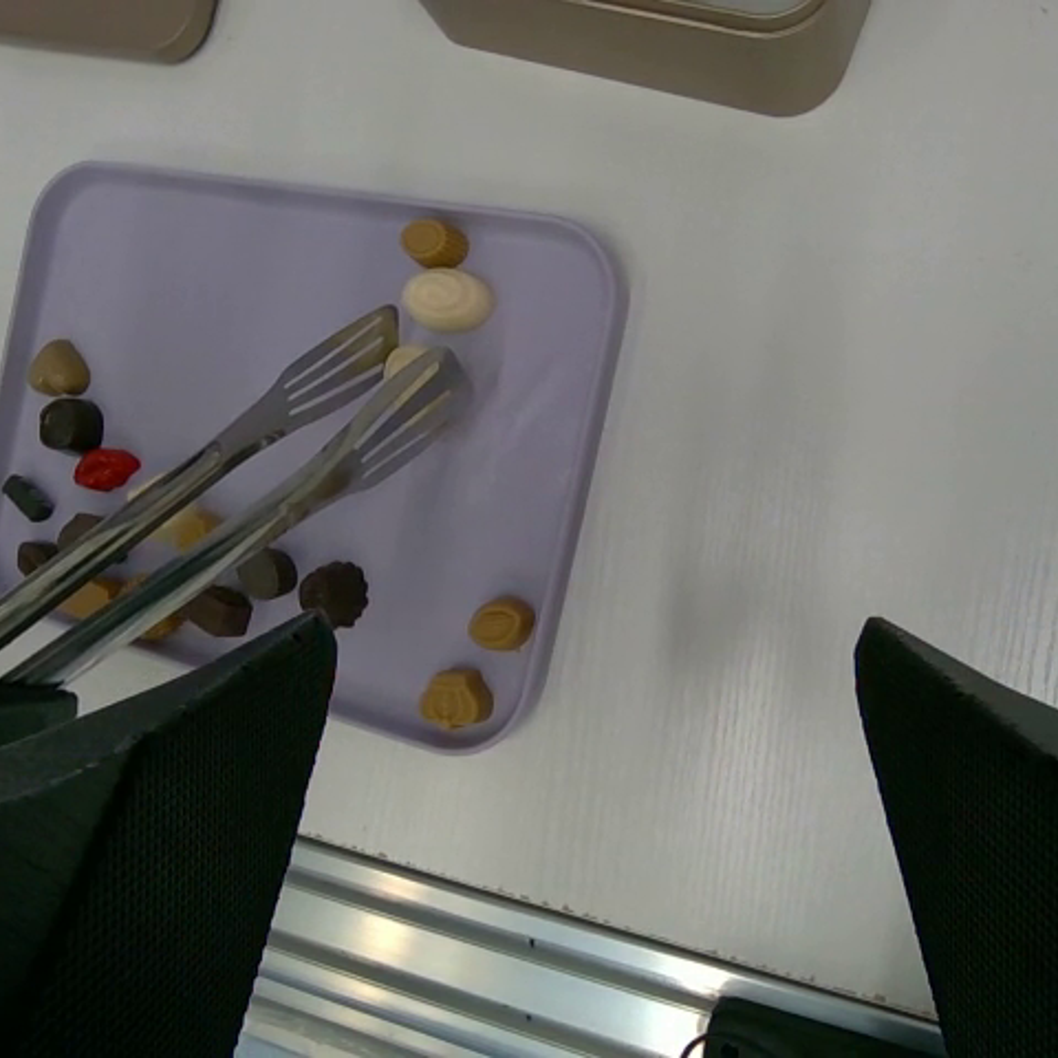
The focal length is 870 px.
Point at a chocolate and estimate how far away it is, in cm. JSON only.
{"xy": [336, 589], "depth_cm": 35.8}
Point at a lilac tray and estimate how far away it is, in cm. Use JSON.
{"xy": [190, 285], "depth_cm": 40.2}
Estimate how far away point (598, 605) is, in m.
0.341
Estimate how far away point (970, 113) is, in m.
0.310
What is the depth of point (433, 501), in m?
0.361
